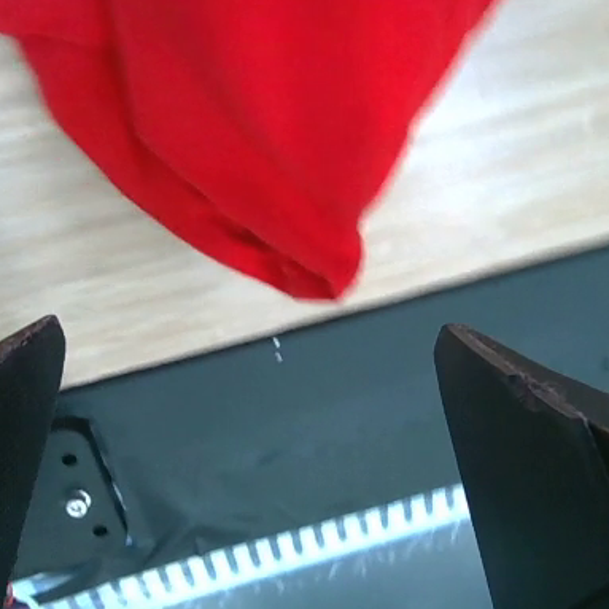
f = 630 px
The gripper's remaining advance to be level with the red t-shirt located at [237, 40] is 0.108 metres.
